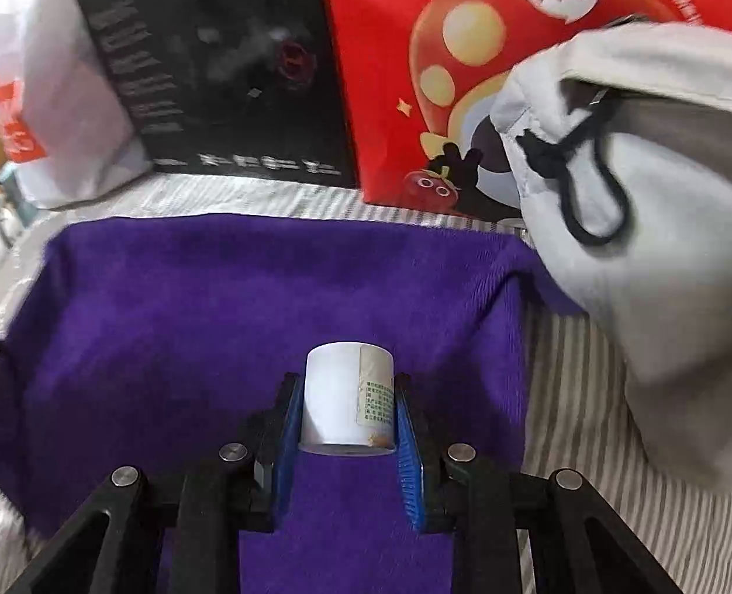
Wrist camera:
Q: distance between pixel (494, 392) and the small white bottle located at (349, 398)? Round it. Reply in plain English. The 3D distance between pixel (494, 392) and the small white bottle located at (349, 398) comes to 7 centimetres.
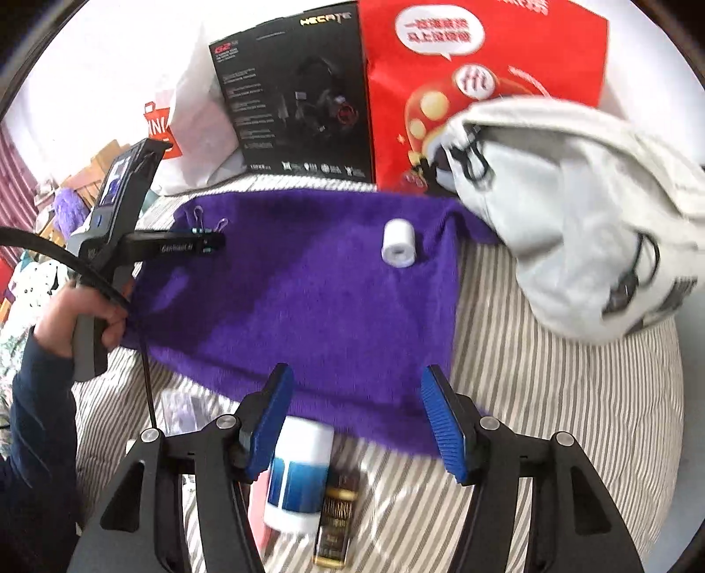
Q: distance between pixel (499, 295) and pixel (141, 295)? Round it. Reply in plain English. The 3D distance between pixel (499, 295) and pixel (141, 295) comes to 38 centimetres.
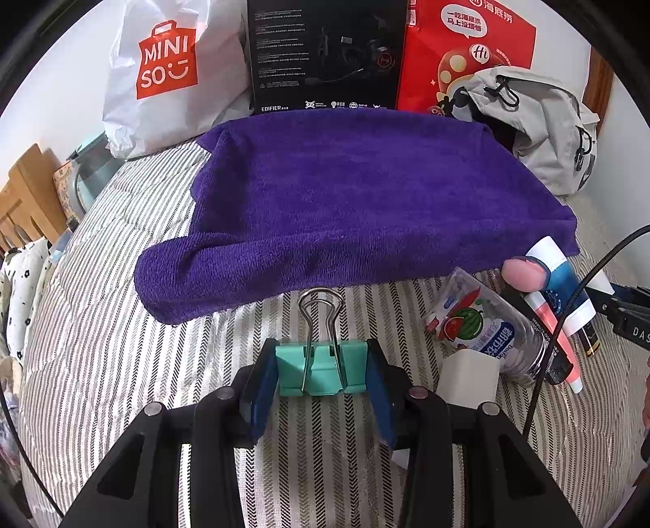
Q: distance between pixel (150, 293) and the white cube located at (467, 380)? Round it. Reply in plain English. The 3D distance between pixel (150, 293) and the white cube located at (467, 380) comes to 16 centimetres.
